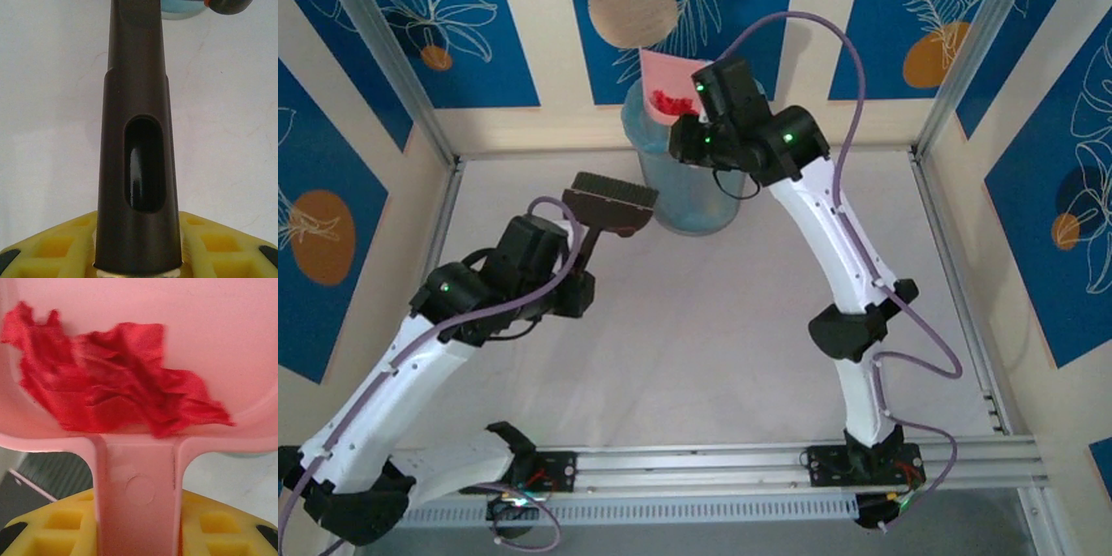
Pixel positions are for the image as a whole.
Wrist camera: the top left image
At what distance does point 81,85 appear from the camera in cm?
36.9

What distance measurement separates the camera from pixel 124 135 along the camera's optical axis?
6.9 centimetres

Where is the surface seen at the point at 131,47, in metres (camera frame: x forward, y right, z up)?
(0.078, -0.003, 0.032)

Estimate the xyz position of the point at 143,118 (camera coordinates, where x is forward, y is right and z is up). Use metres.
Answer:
(0.070, 0.001, 0.007)

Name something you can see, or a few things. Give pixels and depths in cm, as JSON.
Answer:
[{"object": "dark brush handle", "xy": [135, 145], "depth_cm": 7.6}]

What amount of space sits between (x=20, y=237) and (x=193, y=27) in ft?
1.465

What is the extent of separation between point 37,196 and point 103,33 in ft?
0.946

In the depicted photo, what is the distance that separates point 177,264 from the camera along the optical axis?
6.4 centimetres

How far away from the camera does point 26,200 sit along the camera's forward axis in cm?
32.8

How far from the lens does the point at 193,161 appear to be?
1.218ft

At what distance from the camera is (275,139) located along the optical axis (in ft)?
1.306

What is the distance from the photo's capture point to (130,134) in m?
0.075

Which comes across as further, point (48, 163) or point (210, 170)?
point (210, 170)

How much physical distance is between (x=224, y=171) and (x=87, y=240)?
1.128 feet

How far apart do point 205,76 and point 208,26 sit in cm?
10.0

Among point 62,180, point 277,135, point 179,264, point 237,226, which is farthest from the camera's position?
point 277,135

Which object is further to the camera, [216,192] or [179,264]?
[216,192]

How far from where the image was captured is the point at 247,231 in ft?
1.189
